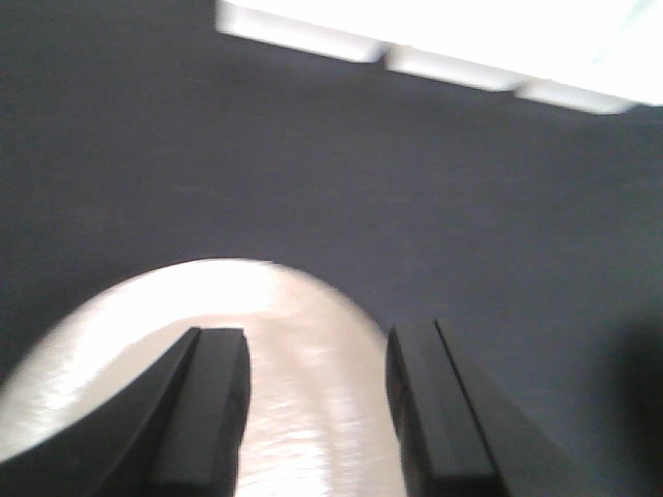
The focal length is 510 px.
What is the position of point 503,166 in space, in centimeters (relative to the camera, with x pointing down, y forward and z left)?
(-5.7, 49.3, -17.8)

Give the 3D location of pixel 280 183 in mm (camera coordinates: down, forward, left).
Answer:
(-32, 388, 29)

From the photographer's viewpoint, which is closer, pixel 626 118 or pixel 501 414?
pixel 501 414

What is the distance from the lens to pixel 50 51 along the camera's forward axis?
365 millimetres

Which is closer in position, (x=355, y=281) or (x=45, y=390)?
(x=45, y=390)

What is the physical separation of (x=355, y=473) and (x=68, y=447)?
0.812ft

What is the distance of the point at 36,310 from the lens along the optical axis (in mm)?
290

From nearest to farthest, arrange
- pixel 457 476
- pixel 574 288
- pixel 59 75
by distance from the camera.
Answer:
1. pixel 457 476
2. pixel 59 75
3. pixel 574 288

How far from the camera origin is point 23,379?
241mm

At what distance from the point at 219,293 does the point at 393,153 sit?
22.2 cm

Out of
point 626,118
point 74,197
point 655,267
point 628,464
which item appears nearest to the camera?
point 74,197

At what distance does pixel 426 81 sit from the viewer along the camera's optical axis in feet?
1.645

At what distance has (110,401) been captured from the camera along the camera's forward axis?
0.276 feet

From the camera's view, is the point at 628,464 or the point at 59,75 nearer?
the point at 59,75

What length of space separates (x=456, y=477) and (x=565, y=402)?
388mm

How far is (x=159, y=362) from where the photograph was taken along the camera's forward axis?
0.097 metres

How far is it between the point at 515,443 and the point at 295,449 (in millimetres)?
231

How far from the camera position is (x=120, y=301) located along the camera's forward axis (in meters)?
0.269

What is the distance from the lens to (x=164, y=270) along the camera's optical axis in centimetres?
28.2

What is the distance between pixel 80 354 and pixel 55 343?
1.3 centimetres

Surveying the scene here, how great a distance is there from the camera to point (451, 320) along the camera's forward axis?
395mm

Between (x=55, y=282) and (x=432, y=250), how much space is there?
0.893ft

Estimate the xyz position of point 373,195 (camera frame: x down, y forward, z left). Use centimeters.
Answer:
(-2.5, 41.9, -4.5)
